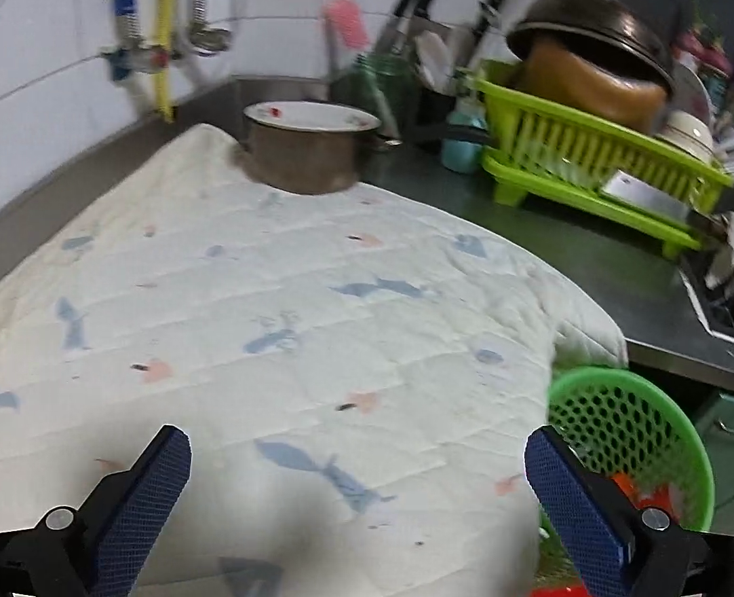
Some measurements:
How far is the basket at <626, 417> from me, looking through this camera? Approx. 46.6 centimeters
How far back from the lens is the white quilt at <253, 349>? Approx. 34.3 centimeters
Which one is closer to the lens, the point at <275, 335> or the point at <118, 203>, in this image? The point at <275, 335>
